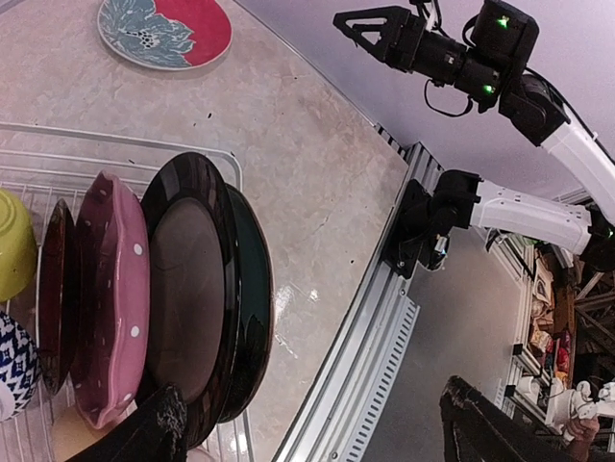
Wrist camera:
Query: gripper close to the black plate near (186, 206): should it move right or left to back off?
Result: right
Query: When the black plate near (186, 206) is moved to the lime green bowl near (17, 243), does it go right or left in the photo?
Result: left
Query: Which is farther from the fingertips of the gripper in this image, the dark red plate near (61, 260) or the pink plate near (120, 228)?
Result: the dark red plate
Query: Would the fingertips end up beyond the lime green bowl near (17, 243) if the gripper moved forward exactly 0.06 m? Write 1 for yes and 0 for no.
Result: 0
